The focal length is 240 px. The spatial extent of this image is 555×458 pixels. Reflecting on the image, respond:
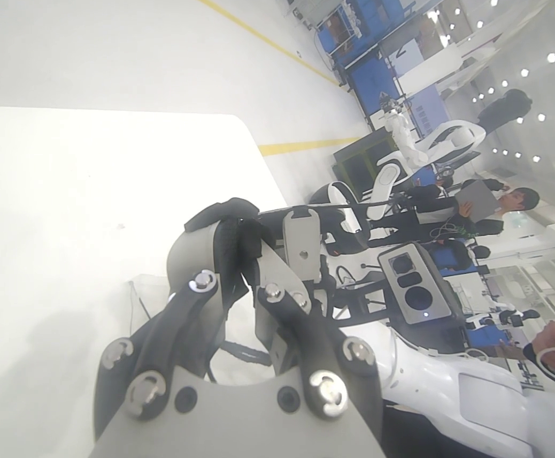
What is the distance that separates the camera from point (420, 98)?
6154 mm

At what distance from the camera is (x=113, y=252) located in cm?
29.5

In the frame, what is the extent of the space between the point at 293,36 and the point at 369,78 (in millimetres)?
2739

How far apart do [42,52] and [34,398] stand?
1.362 meters

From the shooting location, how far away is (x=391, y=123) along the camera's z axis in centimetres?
183.6

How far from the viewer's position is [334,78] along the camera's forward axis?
224.23 inches

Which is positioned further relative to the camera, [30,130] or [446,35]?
[446,35]

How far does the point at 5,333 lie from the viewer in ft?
0.632

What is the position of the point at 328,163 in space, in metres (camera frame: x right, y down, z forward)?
(0.648, -0.889, 3.389)

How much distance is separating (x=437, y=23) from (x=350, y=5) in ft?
6.675

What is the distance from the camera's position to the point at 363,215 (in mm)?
2385

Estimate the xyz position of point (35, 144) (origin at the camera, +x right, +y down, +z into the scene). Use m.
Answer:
(-0.307, -0.107, 0.258)

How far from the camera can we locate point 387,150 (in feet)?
9.992

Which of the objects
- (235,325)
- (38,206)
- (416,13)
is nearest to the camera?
(38,206)

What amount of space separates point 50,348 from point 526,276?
24.903ft

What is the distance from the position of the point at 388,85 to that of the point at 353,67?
0.938 metres

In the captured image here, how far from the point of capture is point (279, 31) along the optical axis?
142.63 inches

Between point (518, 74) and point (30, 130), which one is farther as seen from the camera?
point (518, 74)

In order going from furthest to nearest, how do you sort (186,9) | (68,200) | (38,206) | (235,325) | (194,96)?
1. (186,9)
2. (194,96)
3. (235,325)
4. (68,200)
5. (38,206)

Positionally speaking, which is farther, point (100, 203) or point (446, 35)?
point (446, 35)

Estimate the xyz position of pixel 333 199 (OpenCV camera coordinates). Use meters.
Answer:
(0.470, -0.259, 2.238)

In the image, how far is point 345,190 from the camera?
2437 millimetres

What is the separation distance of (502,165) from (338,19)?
5.081 metres
